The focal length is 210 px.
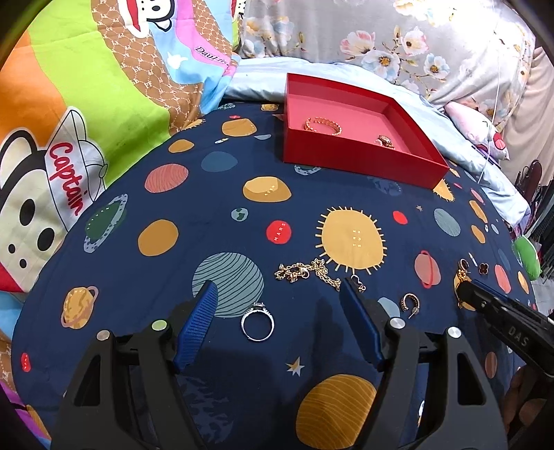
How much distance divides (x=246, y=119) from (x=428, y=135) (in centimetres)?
43.0

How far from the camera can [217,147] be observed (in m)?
0.255

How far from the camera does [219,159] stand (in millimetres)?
234

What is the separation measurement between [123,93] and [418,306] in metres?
0.402

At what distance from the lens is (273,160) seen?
244 millimetres

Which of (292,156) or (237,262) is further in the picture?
(292,156)

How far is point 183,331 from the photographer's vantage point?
7.0cm

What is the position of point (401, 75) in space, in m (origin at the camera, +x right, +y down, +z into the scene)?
(0.705, -0.850, 0.831)

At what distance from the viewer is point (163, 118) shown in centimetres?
25.1

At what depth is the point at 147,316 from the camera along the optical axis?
0.353 feet

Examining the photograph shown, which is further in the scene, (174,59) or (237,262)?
(174,59)

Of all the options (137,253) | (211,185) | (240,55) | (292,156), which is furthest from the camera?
(240,55)

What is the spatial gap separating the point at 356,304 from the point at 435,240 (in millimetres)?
171

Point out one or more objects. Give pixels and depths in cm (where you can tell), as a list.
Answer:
- silver ring (258, 320)
- red tray (360, 165): 23.9 cm
- thin gold chain (302, 269)
- cartoon-monkey quilt (87, 121)
- gold bracelet (323, 125)

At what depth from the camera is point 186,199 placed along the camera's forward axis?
181 mm

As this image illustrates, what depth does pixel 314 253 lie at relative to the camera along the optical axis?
160 millimetres

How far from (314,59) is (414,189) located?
109.1 cm

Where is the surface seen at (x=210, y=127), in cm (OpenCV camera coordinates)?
(-10.6, -15.5, 30.2)
